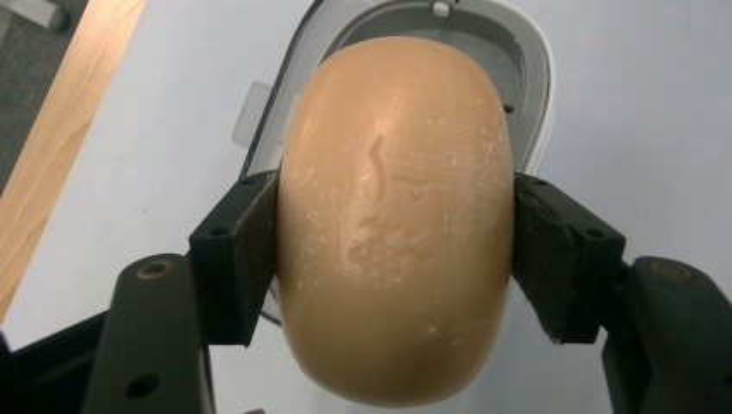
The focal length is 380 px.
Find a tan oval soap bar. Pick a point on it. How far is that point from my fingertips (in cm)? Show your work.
Where the fingertips would meet: at (382, 191), depth ~ 10.8 cm
Tan oval soap bar: at (394, 209), depth ~ 7.9 cm
Ahead = object depth - fingertip depth = 7.9 - 10.8 = -2.9 cm
Right of the fingertips ~ 0.1 cm
Down from the fingertips ~ 0.5 cm
Straight-line distance = sqrt(ahead**2 + right**2 + down**2) = sqrt((-2.9)**2 + 0.1**2 + 0.5**2) = 2.9 cm
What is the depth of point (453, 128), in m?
0.084
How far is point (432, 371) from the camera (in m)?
0.084
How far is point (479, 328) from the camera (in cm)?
8.6
